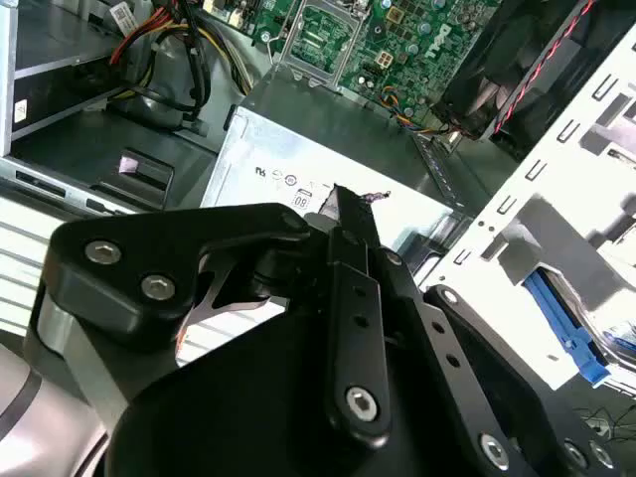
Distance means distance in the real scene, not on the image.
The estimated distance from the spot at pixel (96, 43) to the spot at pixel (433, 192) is 26 centimeters.
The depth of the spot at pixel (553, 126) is 18 centimeters.
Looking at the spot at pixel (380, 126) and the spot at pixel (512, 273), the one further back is the spot at pixel (512, 273).
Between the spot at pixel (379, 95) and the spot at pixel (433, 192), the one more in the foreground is the spot at pixel (433, 192).
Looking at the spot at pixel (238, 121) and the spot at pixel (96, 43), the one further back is the spot at pixel (96, 43).
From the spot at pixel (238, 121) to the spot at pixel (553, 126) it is 15 centimeters.
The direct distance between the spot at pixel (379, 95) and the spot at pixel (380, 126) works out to 3 centimeters.
